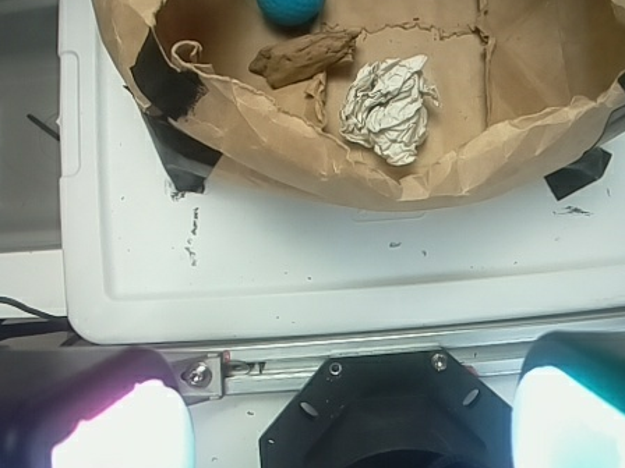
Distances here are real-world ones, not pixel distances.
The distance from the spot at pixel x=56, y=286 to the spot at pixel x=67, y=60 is 6 in.
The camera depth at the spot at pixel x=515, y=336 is 11 in.
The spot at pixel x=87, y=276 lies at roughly 12 in from the camera.
